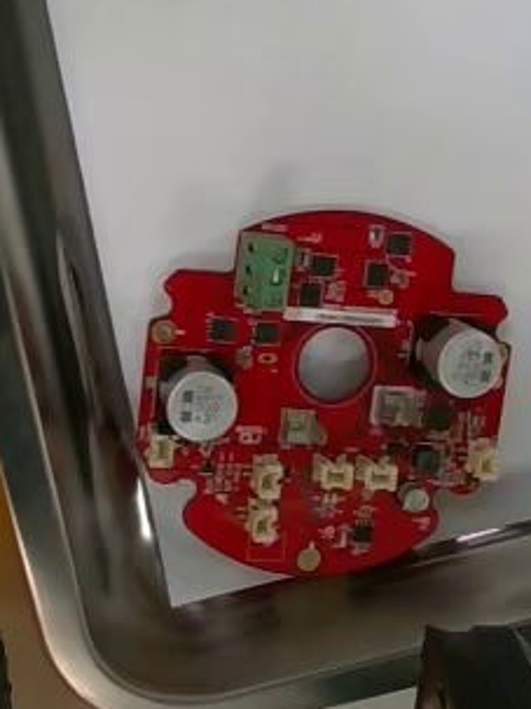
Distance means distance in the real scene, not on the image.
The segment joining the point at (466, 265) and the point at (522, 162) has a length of 0.03 m.
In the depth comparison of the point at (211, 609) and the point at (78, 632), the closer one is the point at (78, 632).
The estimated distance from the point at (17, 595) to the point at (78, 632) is 0.03 m.
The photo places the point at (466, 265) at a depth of 0.23 m.
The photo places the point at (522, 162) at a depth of 0.22 m.
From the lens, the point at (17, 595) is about 0.24 m away.
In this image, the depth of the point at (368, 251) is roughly 0.22 m.
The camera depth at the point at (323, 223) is 0.22 m.
